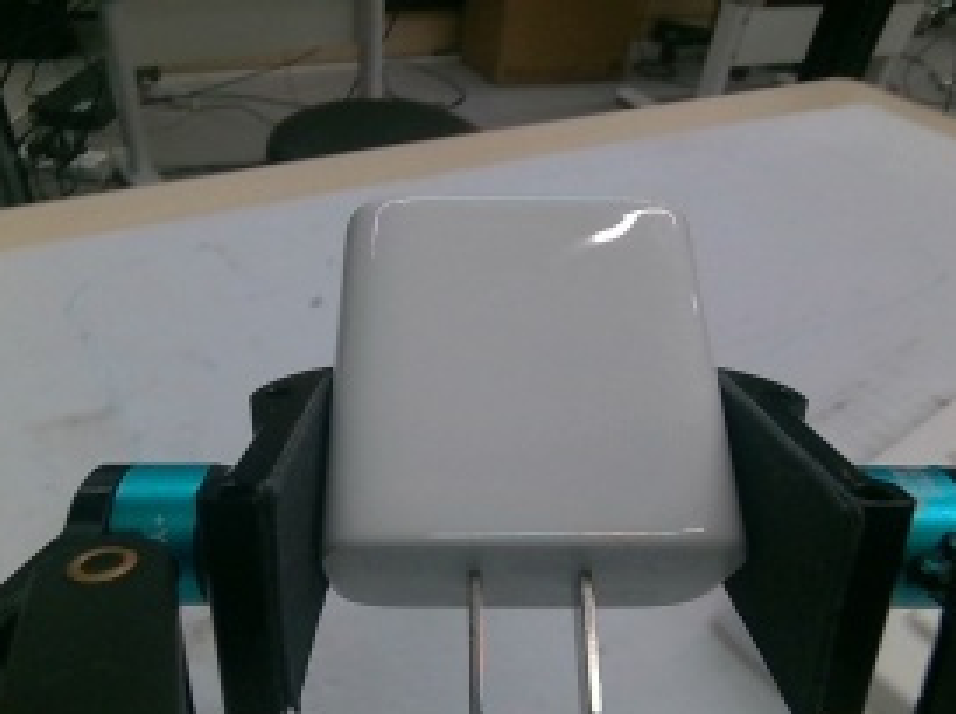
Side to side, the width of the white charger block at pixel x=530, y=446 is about 0.049 m.
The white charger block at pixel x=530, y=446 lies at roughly 0.092 m from the camera.
